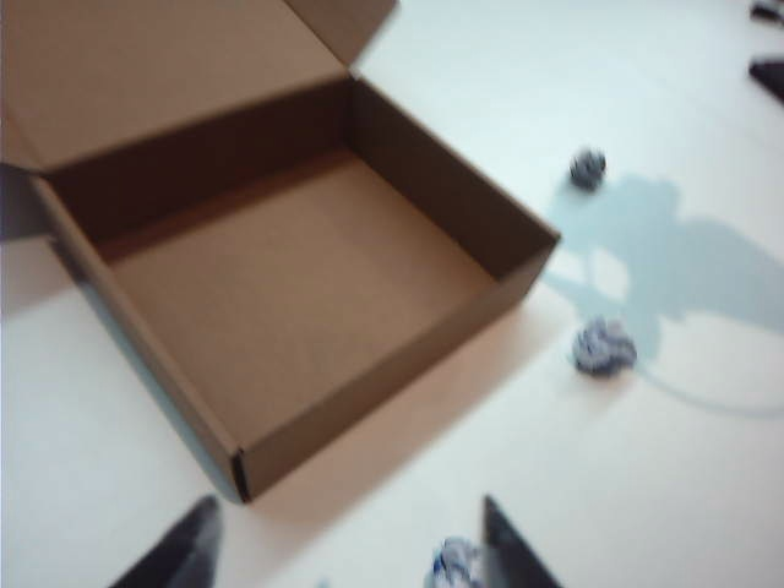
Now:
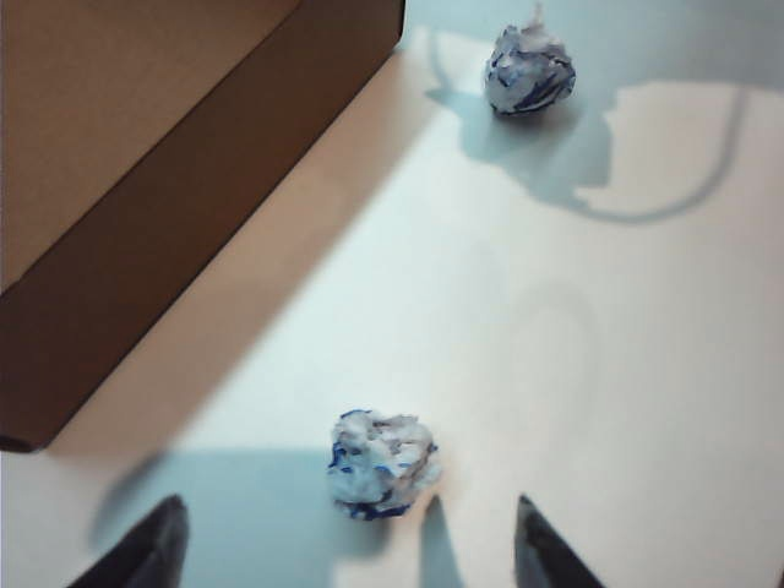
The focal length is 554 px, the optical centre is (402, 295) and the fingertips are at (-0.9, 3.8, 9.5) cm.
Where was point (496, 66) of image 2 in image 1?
[587, 338]
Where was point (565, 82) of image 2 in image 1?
[630, 362]
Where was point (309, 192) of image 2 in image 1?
[441, 387]
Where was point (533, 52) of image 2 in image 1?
[613, 339]
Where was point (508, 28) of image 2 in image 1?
[600, 317]
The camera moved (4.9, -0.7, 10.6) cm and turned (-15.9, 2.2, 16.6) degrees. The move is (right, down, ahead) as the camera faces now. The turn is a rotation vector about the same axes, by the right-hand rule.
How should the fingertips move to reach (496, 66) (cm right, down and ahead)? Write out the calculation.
In image 1: (587, 338)
Lens distortion: small
Corrected for the turn = (587, 338) rotated by (15.9, -2.2, -16.6) degrees = (551, 132)
Parallax in y = 132 - 66 = 66 px
Pixels from centre = 132 - 295 = -163 px
Depth = (focal length * move down - pixels from centre * move ahead) / parallax = (554 * (-0.7) - (-163) * 10.6) / 66 = (-387.8 - (-1727.8)) / 66 = 1340 / 66 = 20.3 cm
Right of the camera = (x - centre x) * depth / focal length = (496 - 402) * 20.3 / 554 = 3.4 cm
Down from the camera = (y - centre y) * depth / focal length = (66 - 295) * 20.3 / 554 = -8.4 cm
From the fingertips = (right, down, depth) - fingertips = (3.4, -8.4, 20.3) - (-0.9, 3.8, 9.5) = (4.3, -12.2, 10.8) cm
Is that point where the fingertips would close? no
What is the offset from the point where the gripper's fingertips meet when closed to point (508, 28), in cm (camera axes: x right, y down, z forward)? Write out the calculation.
In image 1: (600, 317)
Lens distortion: small
Corrected for the turn = (600, 317) rotated by (15.9, -2.2, -16.6) degrees = (560, 106)
Parallax in y = 106 - 28 = 78 px
Pixels from centre = 106 - 295 = -189 px
Depth = (focal length * move down - pixels from centre * move ahead) / parallax = (554 * (-0.7) - (-189) * 10.6) / 78 = (-387.8 - (-2003.4)) / 78 = 1615.6 / 78 = 20.7 cm
Right of the camera = (x - centre x) * depth / focal length = (508 - 402) * 20.7 / 554 = 4.0 cm
Down from the camera = (y - centre y) * depth / focal length = (28 - 295) * 20.7 / 554 = -10.0 cm
From the fingertips = (right, down, depth) - fingertips = (4.0, -10.0, 20.7) - (-0.9, 3.8, 9.5) = (4.9, -13.8, 11.2) cm
Is that point where the fingertips would close? no
